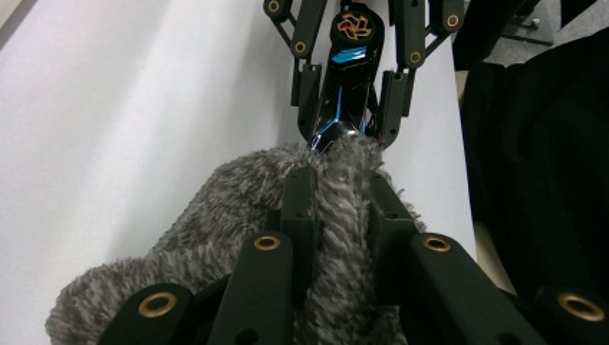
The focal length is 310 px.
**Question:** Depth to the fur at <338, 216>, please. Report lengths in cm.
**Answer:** Depth: 8.4 cm.

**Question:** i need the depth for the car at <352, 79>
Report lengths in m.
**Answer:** Approximately 0.145 m.

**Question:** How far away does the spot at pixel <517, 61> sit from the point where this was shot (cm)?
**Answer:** 112.1 cm, roughly.

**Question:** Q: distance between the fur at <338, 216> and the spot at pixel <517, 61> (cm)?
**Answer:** roughly 135.4 cm

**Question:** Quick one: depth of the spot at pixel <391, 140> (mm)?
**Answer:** Roughly 161 mm.

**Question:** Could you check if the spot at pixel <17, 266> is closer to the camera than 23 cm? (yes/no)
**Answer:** yes

